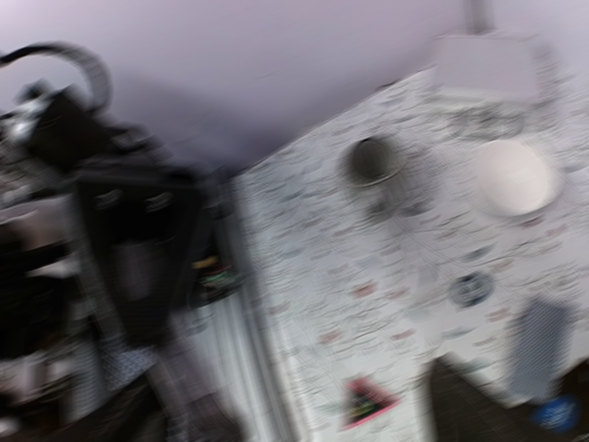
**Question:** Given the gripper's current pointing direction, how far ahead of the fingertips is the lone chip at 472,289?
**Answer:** 20.4 cm.

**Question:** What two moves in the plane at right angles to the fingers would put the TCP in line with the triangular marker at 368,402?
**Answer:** 8.4 cm to the right and 24.4 cm down.

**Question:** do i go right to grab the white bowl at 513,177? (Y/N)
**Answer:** Y.

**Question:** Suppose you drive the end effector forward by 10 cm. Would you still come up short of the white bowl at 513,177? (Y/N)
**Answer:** Y.

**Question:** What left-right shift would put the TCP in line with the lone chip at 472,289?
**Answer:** 21.5 cm to the right.

